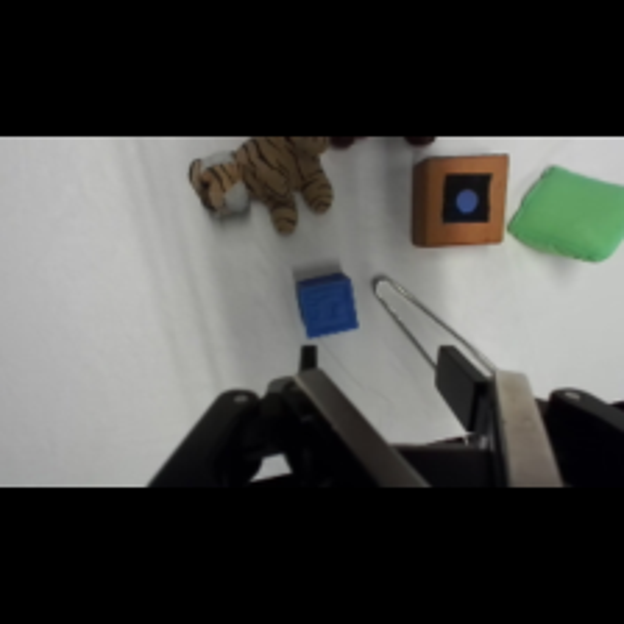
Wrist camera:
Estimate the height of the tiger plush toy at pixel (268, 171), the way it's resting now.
0.066 m

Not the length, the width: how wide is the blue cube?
0.059 m

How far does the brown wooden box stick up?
0.040 m

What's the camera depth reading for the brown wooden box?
0.354 m

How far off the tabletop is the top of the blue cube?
0.051 m

